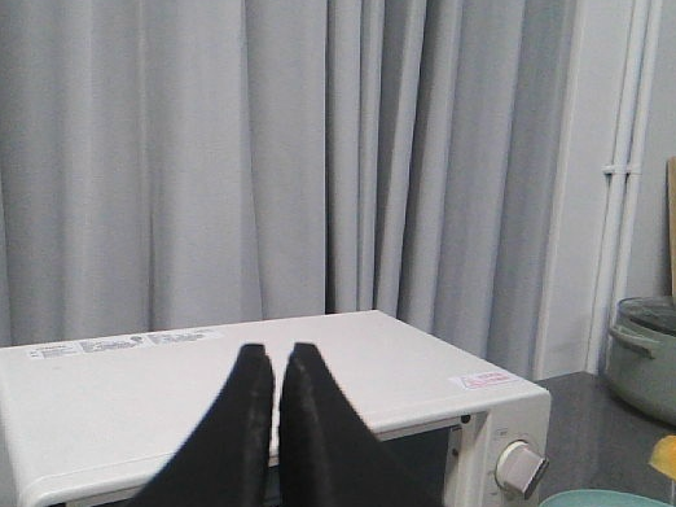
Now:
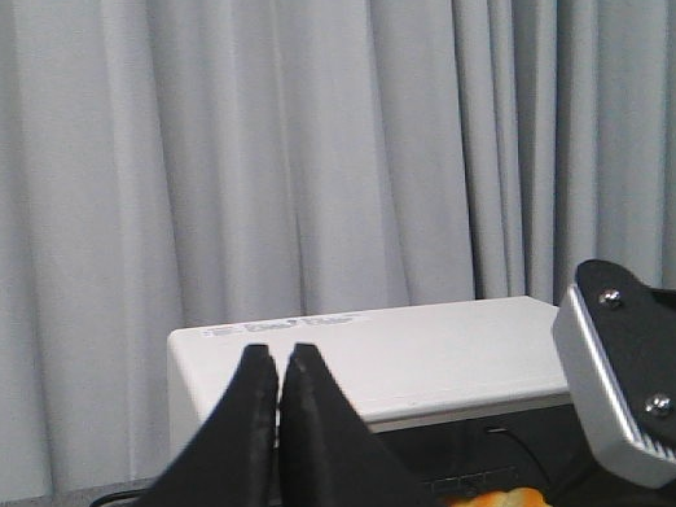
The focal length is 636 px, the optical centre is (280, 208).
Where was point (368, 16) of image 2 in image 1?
[240, 7]
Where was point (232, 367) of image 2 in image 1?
[62, 402]
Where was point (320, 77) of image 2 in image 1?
[184, 66]
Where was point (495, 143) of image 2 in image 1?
[356, 152]
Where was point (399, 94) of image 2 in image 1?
[266, 93]
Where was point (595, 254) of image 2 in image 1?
[438, 265]
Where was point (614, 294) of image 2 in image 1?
moved
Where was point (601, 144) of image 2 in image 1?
[451, 160]
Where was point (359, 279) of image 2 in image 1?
[213, 285]
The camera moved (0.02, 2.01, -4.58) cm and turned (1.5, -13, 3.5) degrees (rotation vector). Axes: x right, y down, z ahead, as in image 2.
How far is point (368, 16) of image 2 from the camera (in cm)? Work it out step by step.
In image 1: (240, 7)
Lens distortion: small
Corrected for the turn = (240, 7) rotated by (-1.5, 13, -3.5) degrees = (373, 22)
Shift in y = 22 - 16 = 6 px, too small to triangulate
Estimated depth ≈ 72.2 cm
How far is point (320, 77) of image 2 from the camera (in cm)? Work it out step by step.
In image 1: (184, 66)
Lens distortion: small
Corrected for the turn = (184, 66) rotated by (-1.5, 13, -3.5) degrees = (321, 86)
Shift in y = 86 - 77 = 9 px, too small to triangulate
Estimated depth ≈ 72.6 cm
